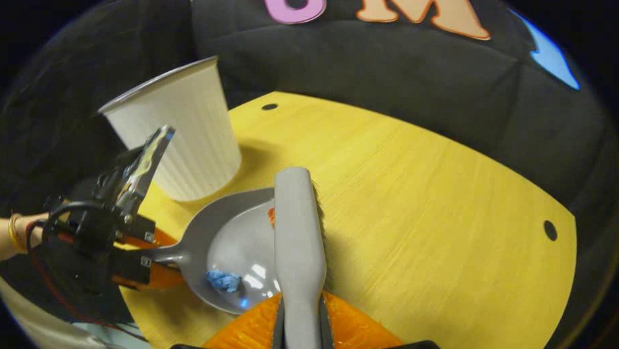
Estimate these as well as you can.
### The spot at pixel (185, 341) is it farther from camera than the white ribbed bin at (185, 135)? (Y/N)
N

